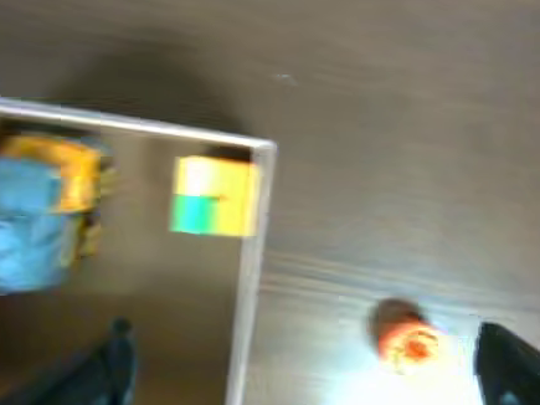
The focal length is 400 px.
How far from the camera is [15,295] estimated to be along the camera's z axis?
321 mm

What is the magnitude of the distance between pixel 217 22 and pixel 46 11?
0.420ft

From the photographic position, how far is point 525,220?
13.21 inches

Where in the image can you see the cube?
(216,195)

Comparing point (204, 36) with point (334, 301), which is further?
point (334, 301)

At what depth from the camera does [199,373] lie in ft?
1.095

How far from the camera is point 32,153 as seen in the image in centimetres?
26.6

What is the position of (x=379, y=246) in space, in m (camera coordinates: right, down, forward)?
(0.092, 0.037, 0.332)

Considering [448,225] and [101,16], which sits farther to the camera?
[448,225]

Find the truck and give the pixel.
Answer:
(32, 214)

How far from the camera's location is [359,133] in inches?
12.78

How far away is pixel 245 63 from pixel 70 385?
283 mm

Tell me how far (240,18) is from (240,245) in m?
0.179

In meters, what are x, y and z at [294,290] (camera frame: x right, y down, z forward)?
(0.021, 0.072, 0.333)

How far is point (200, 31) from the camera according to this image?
1.031 ft

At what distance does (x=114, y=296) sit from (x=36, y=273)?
7.6cm

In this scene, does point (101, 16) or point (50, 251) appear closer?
point (50, 251)

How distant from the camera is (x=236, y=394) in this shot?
0.264 meters

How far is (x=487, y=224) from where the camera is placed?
13.17 inches
